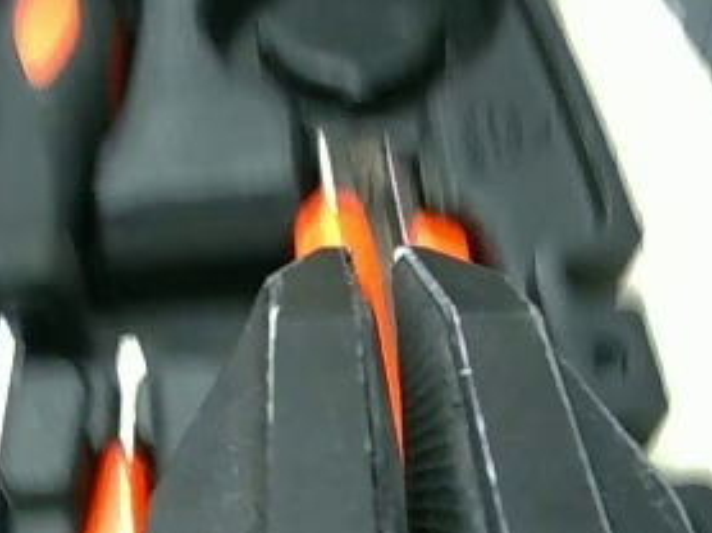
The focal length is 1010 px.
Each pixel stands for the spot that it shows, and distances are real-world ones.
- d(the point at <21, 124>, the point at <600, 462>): 143 mm
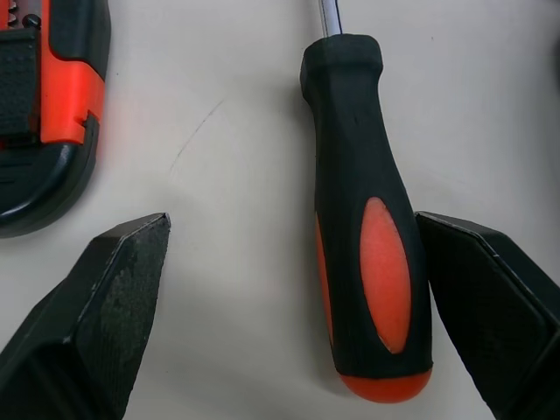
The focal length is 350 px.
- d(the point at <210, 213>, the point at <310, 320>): 42 mm
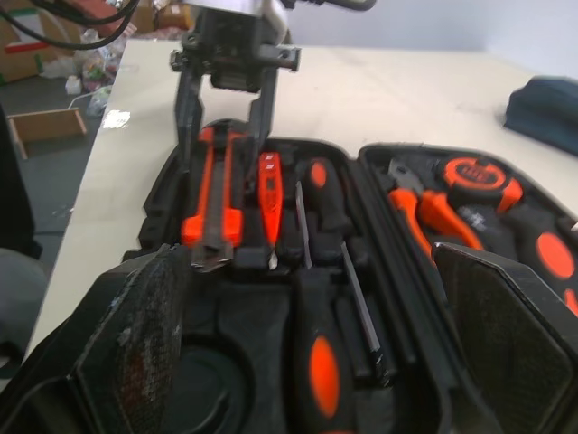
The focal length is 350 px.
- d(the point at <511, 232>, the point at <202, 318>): 205 mm
